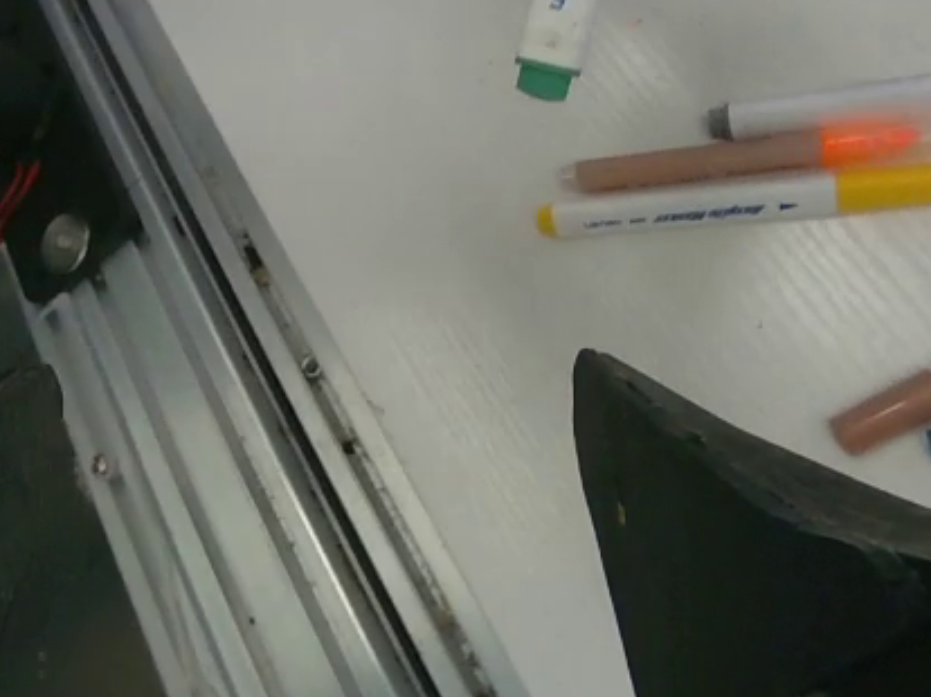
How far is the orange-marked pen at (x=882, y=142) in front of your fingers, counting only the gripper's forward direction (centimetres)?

11.4 centimetres

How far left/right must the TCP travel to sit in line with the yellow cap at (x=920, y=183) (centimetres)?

Right: 17.4 centimetres

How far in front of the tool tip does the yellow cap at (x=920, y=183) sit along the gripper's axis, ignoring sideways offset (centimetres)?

10.0 centimetres

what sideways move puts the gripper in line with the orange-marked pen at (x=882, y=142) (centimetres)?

Right: 16.7 centimetres

